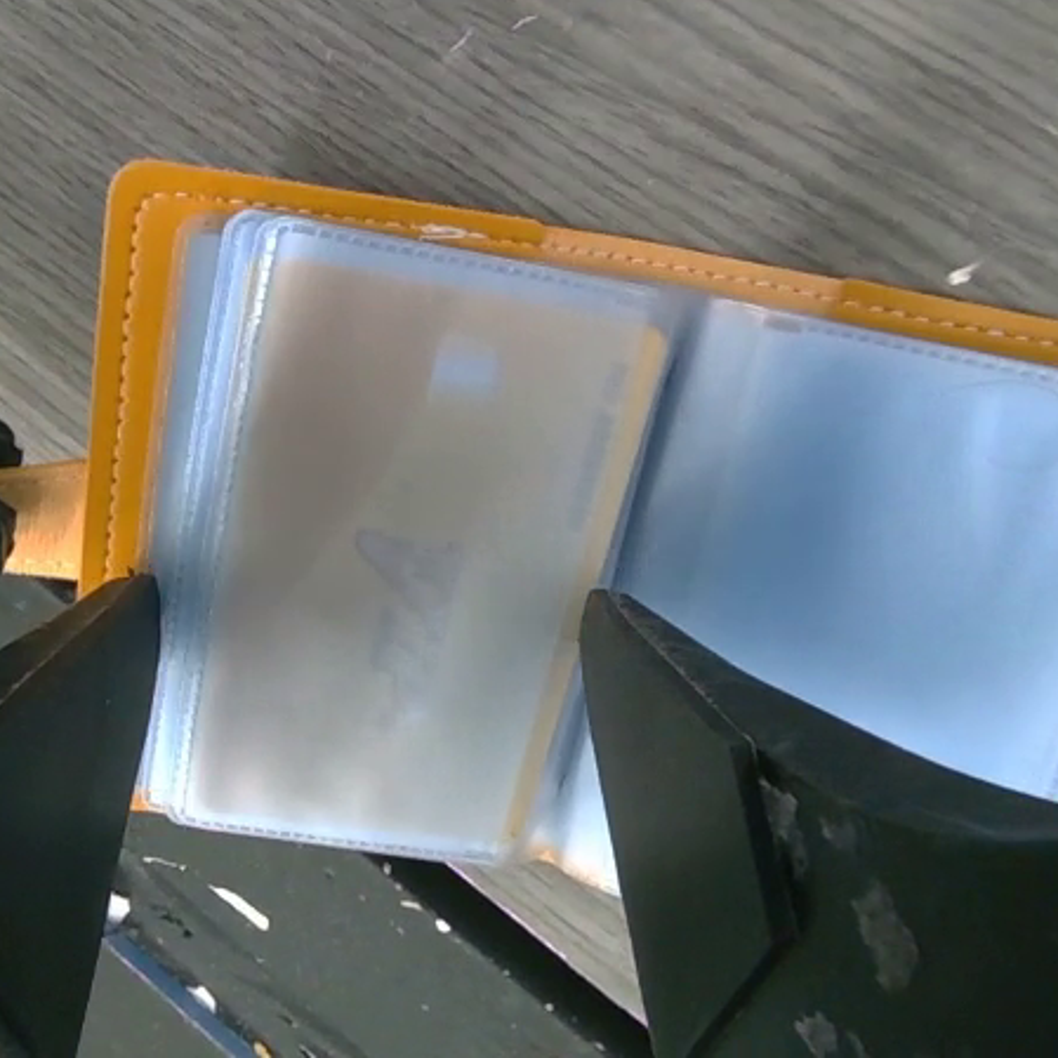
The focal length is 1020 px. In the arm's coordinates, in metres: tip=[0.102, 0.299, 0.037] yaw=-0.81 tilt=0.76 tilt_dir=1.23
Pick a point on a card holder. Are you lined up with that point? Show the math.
Card holder: pixel (913, 420)
Spot straight below the gripper: (359, 611)
Offset right in the picture ≈ 0.071 m
Offset up in the picture ≈ 0.031 m
Picture right, in the arm's axes = (cos(yaw), sin(yaw)) = (cos(-0.81), sin(-0.81)) = (0.689, -0.724)
Picture up, in the arm's axes = (-sin(yaw), cos(yaw)) = (0.724, 0.689)
Move = offset right * picture right + offset up * picture up = 0.071 * (0.689, -0.724) + 0.031 * (0.724, 0.689) = (0.071, -0.030) m
Goal = tip + move = (0.102, 0.299) + (0.071, -0.030) = (0.173, 0.269) m
Distance to move = sqrt(0.071^2 + (-0.030)^2) = 0.077 m
Lined up (within 0.02 m)? 0.077 >= 0.02, so no
